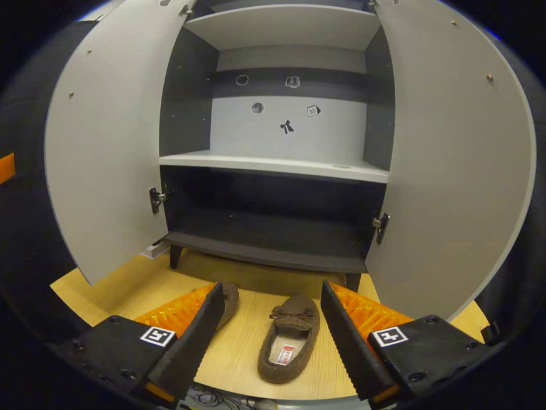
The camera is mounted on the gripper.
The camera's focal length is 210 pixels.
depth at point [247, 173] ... 59.3 cm
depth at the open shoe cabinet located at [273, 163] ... 32.1 cm
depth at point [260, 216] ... 56.0 cm
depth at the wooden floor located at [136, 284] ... 34.5 cm
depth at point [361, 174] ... 29.6 cm
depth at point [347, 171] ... 29.9 cm
